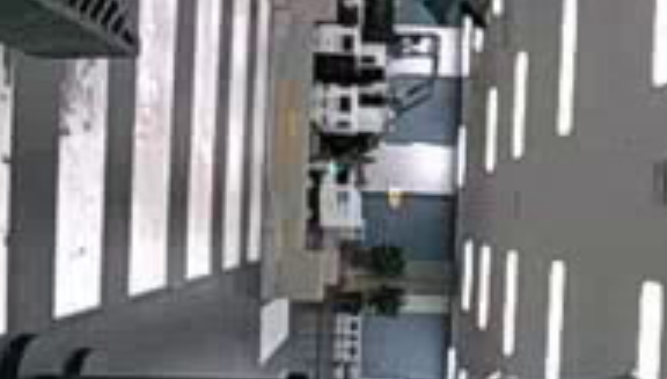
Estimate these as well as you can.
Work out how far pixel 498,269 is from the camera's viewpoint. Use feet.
30.6 feet
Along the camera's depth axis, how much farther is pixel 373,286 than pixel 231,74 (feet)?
25.4 feet
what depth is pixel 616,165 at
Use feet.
17.1 feet
